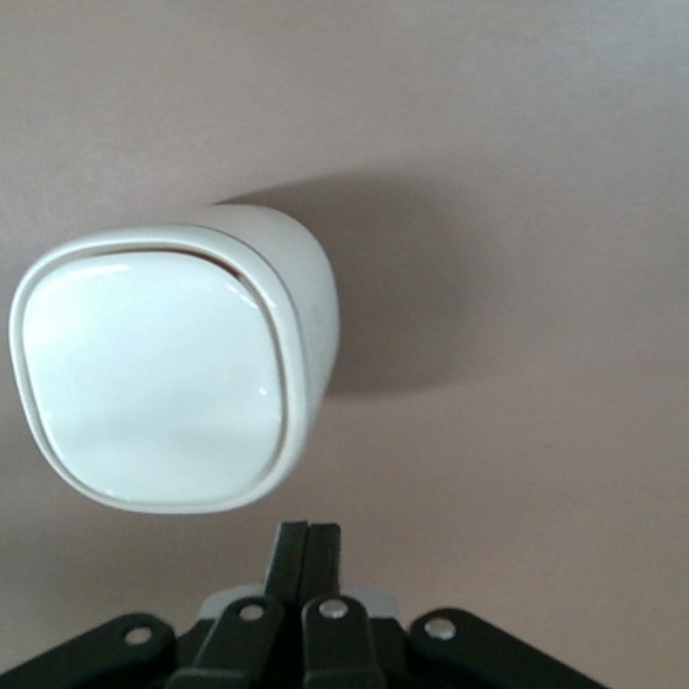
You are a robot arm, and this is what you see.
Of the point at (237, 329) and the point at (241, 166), the point at (237, 329) is higher.
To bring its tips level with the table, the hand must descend 249 millimeters.
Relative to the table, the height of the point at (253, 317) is 137 millimeters.
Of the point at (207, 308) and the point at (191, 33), the point at (207, 308) is higher.
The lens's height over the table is 379 millimeters.
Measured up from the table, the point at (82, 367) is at 140 millimeters.
